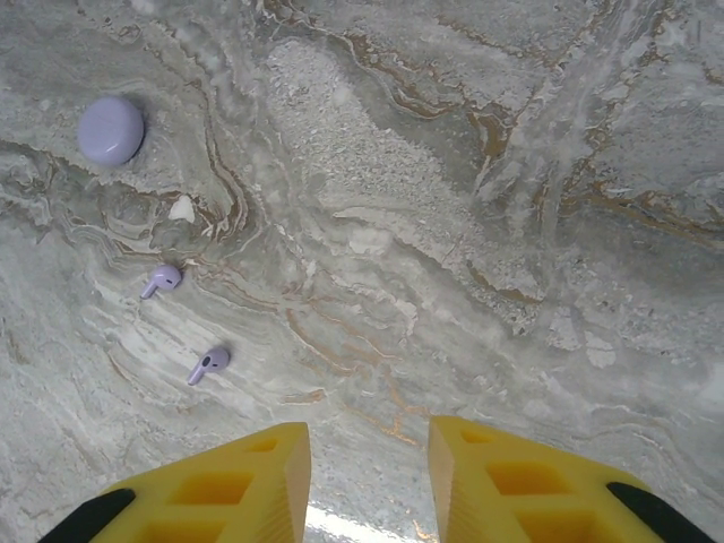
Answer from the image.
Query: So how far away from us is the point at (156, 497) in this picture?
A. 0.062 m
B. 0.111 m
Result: A.
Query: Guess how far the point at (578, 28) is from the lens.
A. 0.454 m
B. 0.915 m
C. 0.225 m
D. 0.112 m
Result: C.
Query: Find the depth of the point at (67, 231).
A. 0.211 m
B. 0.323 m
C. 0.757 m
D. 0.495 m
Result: B.
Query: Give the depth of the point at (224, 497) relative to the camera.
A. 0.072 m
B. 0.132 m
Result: A.
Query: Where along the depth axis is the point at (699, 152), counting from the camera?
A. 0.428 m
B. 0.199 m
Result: B.
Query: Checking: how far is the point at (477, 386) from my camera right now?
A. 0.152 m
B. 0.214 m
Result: B.
